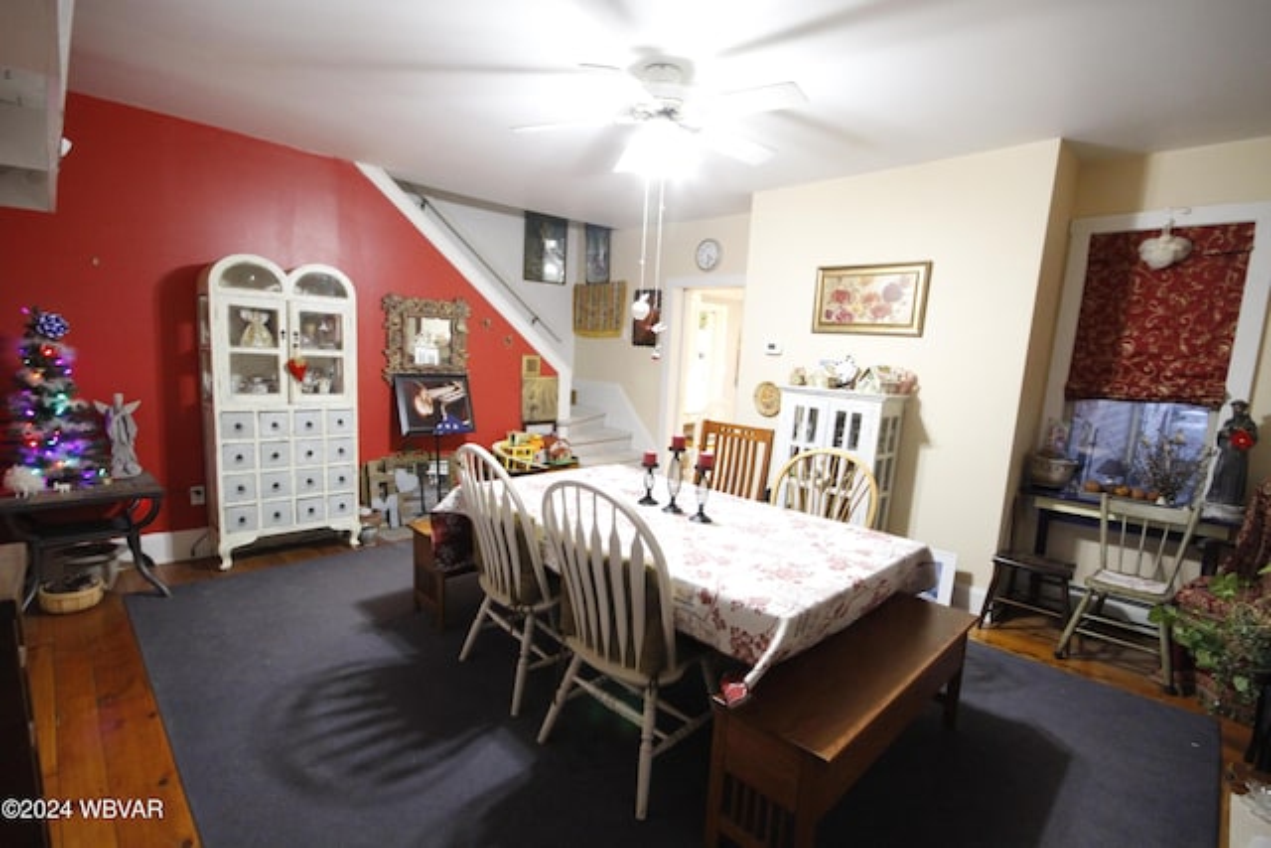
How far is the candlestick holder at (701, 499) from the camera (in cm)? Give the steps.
Opposite edges: (706, 469), (701, 523)
Physical span ≈ 20.7 cm
Apparent span = √((706 − 701)² + (523 − 469)²) = 54 px
Focal length ≈ 570 px
Depth = focal length × physical span ÷ apparent span = 570 × 20.7 ÷ 54 = 218.5 cm
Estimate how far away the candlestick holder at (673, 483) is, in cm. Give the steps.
Opposite edges: (673, 444), (671, 513)
Physical span ≈ 27.7 cm
Apparent span = √((673 − 671)² + (513 − 444)²) = 69 px
Depth = focal length × physical span ÷ apparent span = 570 × 27.7 ÷ 69 = 228.8 cm
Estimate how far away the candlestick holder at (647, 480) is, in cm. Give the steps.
Opposite edges: (648, 461), (648, 506)
Physical span ≈ 18.9 cm
Apparent span = 506 − 461 = 45 px
Depth = focal length × physical span ÷ apparent span = 570 × 18.9 ÷ 45 = 239.4 cm
